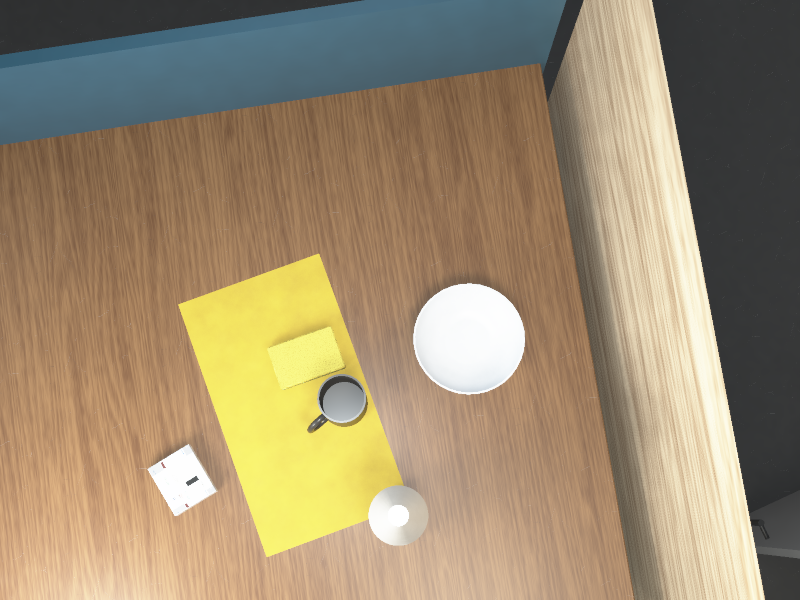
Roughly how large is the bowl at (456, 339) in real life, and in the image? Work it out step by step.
Actual span ≈ 18.1 cm
Endpoints: (413, 339), (524, 339)
Span in pixels = 524 - 413 = 111 px
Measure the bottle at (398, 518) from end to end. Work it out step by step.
Actual span ≈ 8.7 cm
Endpoints: (398, 485), (398, 545)
Span in pixels = 545 - 485 = 60 px
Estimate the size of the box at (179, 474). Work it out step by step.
Actual span ≈ 8.9 cm
Endpoints: (168, 456), (196, 503)
Span in pixels = sqrt((196 - 168)^2 + (503 - 456)^2) = 55 px
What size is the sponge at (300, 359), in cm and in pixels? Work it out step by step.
Actual span ≈ 11.0 cm
Endpoints: (274, 369), (338, 346)
Span in pixels = sqrt((338 - 274)^2 + (369 - 346)^2) = 68 px
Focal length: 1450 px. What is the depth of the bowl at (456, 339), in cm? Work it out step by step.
Depth = focal length * actual span / span in pixels = 1450 * 18.1 / 111 = 236.4 cm
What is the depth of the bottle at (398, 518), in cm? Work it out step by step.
Depth = focal length * actual span / span in pixels = 1450 * 8.7 / 60 = 210.2 cm
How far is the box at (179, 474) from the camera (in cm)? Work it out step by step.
Depth = focal length * actual span / span in pixels = 1450 * 8.9 / 55 = 234.6 cm
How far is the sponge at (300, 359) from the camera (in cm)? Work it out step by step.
Depth = focal length * actual span / span in pixels = 1450 * 11.0 / 68 = 234.6 cm
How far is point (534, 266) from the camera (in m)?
2.42
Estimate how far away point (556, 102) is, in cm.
269.7
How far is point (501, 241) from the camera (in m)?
2.43
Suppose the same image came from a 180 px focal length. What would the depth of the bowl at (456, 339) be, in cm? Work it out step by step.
Depth = focal length * actual span / span in pixels = 180 * 18.1 / 111 = 29.4 cm
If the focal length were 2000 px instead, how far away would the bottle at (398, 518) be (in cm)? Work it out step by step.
Depth = focal length * actual span / span in pixels = 2000 * 8.7 / 60 = 290.0 cm
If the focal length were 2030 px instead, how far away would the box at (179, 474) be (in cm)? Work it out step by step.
Depth = focal length * actual span / span in pixels = 2030 * 8.9 / 55 = 328.5 cm
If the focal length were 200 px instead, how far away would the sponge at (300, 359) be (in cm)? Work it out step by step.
Depth = focal length * actual span / span in pixels = 200 * 11.0 / 68 = 32.4 cm
